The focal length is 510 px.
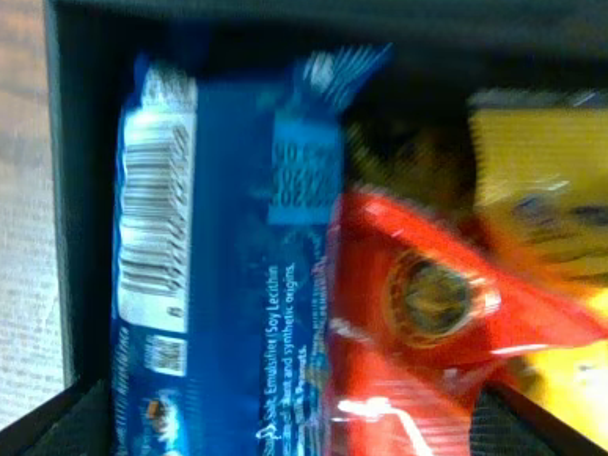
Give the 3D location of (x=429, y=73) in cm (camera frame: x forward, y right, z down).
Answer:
(12.9, 3.2, -3.9)

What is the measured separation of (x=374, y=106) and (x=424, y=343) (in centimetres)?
6.2

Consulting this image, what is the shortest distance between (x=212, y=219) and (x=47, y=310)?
116mm

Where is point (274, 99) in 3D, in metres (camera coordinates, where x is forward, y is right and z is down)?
(0.098, -0.006, -0.025)

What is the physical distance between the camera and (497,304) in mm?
114

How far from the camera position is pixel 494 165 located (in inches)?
4.82

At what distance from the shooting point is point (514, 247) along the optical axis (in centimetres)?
11.8

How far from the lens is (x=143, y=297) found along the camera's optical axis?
9.6 cm

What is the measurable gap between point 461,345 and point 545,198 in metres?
0.041

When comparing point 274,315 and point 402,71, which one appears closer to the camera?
point 274,315

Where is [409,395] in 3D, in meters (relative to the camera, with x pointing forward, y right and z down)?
(0.113, 0.023, 0.037)

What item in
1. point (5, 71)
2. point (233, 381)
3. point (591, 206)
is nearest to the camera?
point (233, 381)

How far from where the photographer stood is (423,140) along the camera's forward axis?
0.439ft

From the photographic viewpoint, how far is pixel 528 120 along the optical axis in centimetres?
12.4

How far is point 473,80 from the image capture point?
5.12 inches

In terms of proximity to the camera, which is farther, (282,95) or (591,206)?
(591,206)

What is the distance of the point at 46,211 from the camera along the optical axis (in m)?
0.168

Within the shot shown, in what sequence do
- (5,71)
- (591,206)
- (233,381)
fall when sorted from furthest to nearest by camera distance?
(5,71) → (591,206) → (233,381)

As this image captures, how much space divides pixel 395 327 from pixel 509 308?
26mm

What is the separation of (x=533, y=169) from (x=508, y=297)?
3.3 centimetres

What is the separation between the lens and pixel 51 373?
0.186 metres

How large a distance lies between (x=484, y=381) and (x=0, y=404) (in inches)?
7.00
